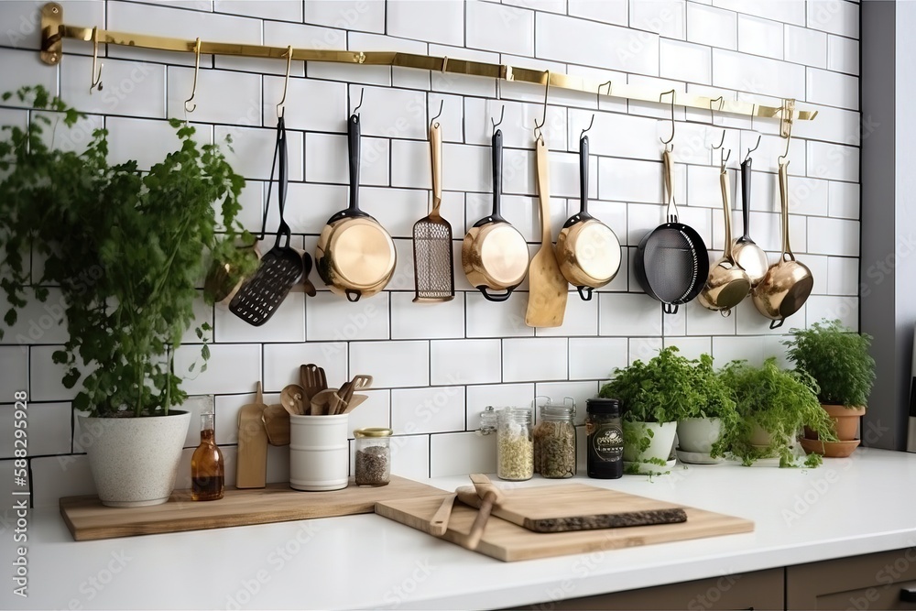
1. How long is the black frying pan at column 670, row 256 in actual size? Answer in meters. Just the number.
0.29
2. Say the depth of the black frying pan at column 670, row 256. Answer in meters. Just the number.
2.42
3. What does the black frying pan at column 670, row 256 measure across? Answer in meters. Just the number.
0.13
